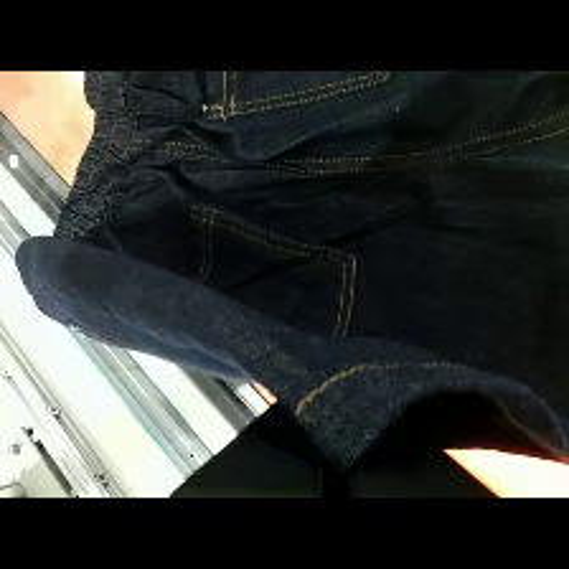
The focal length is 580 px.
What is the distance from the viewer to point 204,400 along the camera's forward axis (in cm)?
38.0

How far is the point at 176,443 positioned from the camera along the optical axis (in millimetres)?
389

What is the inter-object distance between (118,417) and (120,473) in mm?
39

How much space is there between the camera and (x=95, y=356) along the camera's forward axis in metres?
0.42

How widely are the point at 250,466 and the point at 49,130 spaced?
0.40m

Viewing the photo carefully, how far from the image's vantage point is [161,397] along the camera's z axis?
0.39m

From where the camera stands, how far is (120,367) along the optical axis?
0.41 m

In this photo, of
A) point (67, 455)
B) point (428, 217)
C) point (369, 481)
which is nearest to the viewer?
point (369, 481)

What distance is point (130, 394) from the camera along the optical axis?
405 mm

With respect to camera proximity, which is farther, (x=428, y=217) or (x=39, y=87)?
(x=39, y=87)

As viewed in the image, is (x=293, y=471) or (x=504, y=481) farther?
(x=504, y=481)

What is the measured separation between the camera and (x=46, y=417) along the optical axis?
433 millimetres

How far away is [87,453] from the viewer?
16.45 inches

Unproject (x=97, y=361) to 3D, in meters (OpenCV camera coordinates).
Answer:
(-0.107, 0.033, 0.417)

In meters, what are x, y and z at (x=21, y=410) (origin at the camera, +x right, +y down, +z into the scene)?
(-0.171, 0.072, 0.442)

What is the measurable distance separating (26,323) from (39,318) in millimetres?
13

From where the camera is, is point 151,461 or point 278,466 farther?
point 151,461

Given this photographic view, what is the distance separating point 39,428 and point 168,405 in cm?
11.4

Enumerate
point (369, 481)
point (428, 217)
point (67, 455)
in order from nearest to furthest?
point (369, 481)
point (428, 217)
point (67, 455)

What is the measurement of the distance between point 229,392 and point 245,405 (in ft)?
0.04

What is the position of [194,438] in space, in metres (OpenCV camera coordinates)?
(-0.035, 0.081, 0.383)

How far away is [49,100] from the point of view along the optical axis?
43.9 cm
